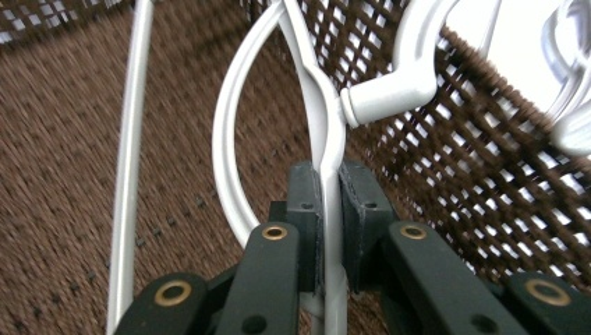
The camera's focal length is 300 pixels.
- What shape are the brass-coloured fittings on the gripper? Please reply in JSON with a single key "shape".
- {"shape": "round ring"}
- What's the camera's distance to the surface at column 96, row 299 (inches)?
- 7.0 inches
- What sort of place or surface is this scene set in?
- It is set in a brown woven basket.
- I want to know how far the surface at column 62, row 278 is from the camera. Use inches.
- 7.1 inches
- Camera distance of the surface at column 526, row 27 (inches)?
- 12.2 inches
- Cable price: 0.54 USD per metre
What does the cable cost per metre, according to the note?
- The cable costs 0.54 USD per metre.
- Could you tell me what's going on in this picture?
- A dark two-fingered gripper is closed around a white cable, with more white cable looping around a brown woven basket.
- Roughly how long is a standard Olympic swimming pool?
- 50 metres
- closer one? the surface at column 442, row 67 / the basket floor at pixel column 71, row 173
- the surface at column 442, row 67
